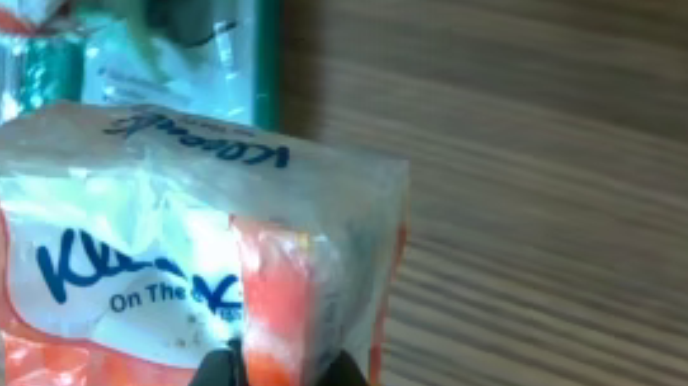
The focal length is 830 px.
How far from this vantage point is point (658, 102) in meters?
0.187

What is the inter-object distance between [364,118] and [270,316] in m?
0.136

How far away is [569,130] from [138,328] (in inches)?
4.96

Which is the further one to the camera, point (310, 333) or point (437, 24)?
point (437, 24)

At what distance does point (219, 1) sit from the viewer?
20.0 centimetres

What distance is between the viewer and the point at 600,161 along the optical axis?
0.197 m

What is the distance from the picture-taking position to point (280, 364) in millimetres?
86

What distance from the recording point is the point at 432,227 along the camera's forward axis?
0.725 ft

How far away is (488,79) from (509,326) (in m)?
0.066

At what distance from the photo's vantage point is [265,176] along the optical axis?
0.093 m

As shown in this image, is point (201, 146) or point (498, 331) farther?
point (498, 331)

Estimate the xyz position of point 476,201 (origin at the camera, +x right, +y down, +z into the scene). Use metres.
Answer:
(0.033, 0.002, 0.213)

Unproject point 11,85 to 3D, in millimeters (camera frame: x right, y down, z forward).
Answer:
(-103, -33, 245)

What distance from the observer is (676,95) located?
0.185 meters

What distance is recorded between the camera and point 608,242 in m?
0.204

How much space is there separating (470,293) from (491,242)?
0.053ft

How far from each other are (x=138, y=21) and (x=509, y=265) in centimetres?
11.1

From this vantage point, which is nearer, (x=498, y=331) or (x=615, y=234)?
(x=615, y=234)

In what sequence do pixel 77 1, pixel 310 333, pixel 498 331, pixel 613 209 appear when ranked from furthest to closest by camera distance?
1. pixel 498 331
2. pixel 613 209
3. pixel 77 1
4. pixel 310 333

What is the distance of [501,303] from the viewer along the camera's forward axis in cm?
22.2

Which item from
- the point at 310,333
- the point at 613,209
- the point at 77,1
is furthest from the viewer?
the point at 613,209

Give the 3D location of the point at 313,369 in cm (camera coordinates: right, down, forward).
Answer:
(-0.3, 1.8, 8.7)

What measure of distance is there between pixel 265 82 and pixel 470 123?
0.053 meters
